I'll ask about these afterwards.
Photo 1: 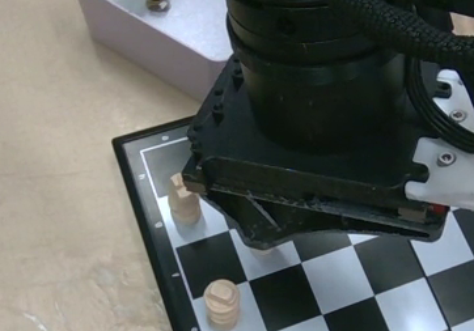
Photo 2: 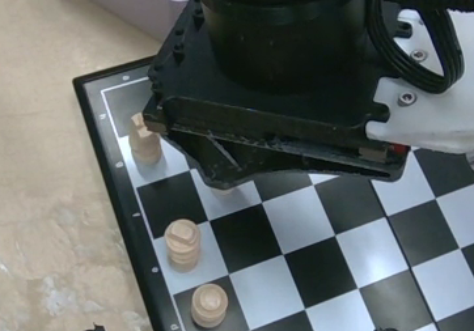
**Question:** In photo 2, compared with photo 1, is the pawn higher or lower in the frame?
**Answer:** higher

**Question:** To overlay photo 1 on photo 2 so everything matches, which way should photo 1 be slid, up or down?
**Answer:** up

